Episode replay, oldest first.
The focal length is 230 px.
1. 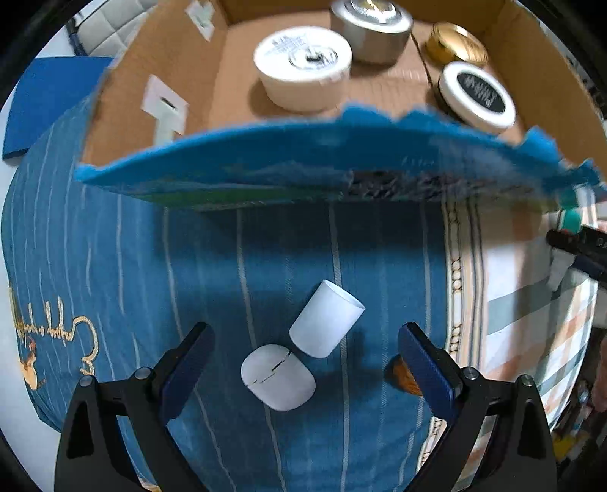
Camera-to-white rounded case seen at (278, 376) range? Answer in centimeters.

16

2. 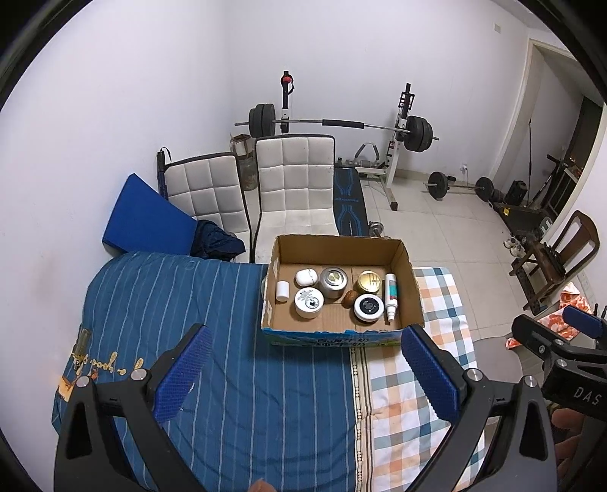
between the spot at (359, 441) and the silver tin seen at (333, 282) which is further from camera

silver tin seen at (333, 282)

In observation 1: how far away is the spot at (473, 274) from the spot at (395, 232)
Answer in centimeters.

8

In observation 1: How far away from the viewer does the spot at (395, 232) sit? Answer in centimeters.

17

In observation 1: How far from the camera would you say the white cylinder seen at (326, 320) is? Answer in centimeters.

15

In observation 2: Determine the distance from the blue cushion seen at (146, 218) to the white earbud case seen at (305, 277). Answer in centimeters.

72

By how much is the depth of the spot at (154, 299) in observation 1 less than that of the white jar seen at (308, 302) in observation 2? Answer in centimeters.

39

